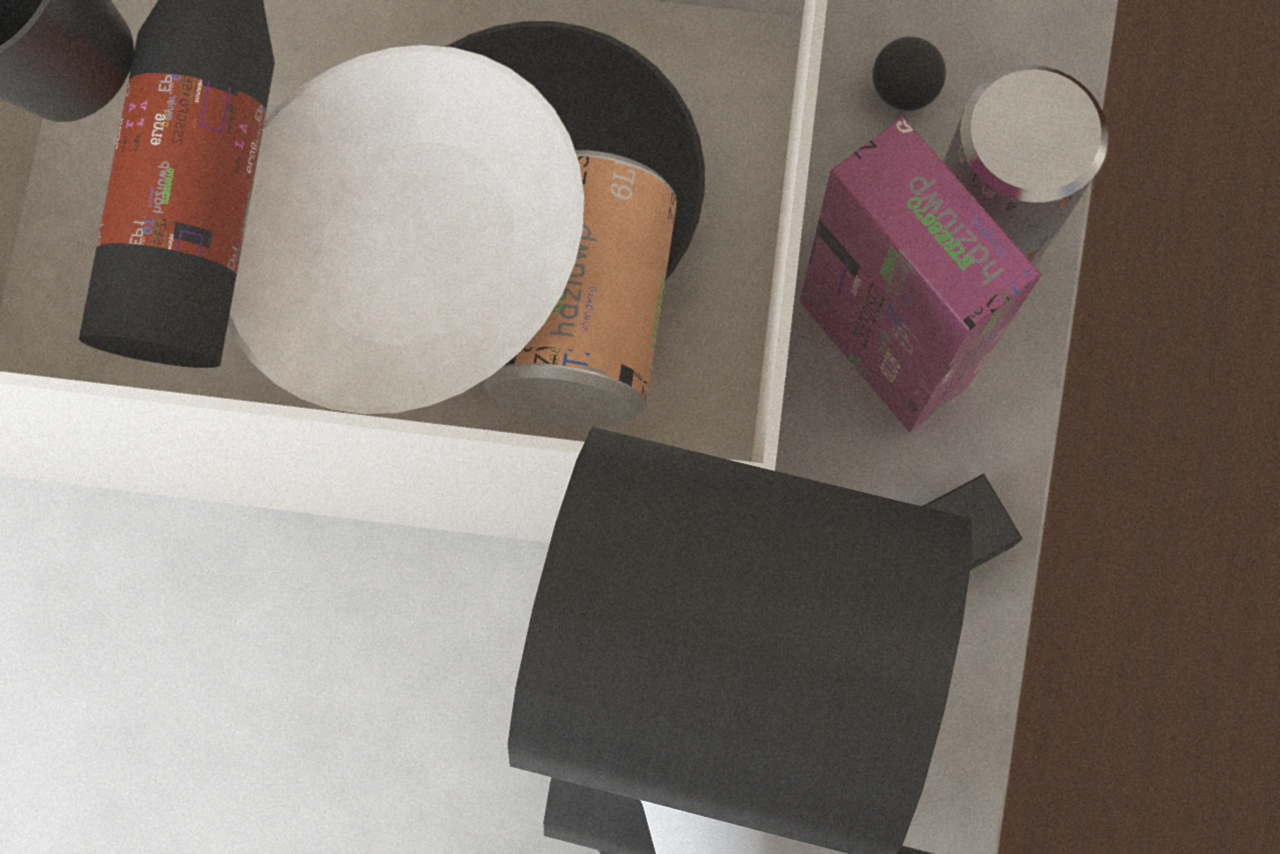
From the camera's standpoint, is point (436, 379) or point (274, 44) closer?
point (436, 379)

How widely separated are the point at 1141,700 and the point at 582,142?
3.228 feet

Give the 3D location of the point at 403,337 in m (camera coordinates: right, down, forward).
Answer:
(-0.106, -0.040, 0.776)

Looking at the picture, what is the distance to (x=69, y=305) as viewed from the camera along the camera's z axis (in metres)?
0.892

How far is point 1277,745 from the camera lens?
163.1 cm

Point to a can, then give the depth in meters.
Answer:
(600, 306), 0.760 meters

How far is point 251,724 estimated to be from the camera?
0.844 m

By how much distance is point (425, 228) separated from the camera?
788mm

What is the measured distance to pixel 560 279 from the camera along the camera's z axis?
743 millimetres

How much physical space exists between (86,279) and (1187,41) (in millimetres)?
1282

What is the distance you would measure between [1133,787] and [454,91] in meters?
1.111

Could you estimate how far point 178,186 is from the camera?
731 millimetres

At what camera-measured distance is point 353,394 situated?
75.5 cm

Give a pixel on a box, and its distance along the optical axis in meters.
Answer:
(911, 274), 0.711 meters

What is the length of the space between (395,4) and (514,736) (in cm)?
58.0

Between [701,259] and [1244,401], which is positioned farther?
[1244,401]

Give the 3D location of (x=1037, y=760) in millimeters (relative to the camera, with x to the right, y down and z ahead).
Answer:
(373, 313, 1632)

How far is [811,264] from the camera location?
826 millimetres

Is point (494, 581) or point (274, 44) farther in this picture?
point (274, 44)
